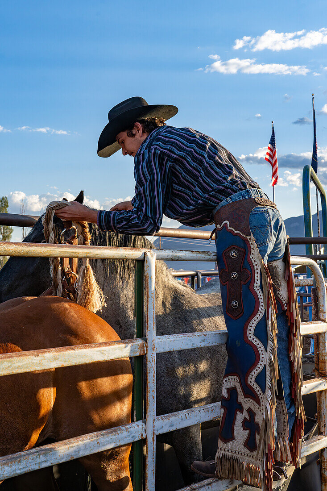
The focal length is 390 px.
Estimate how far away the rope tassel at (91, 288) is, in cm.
188.1
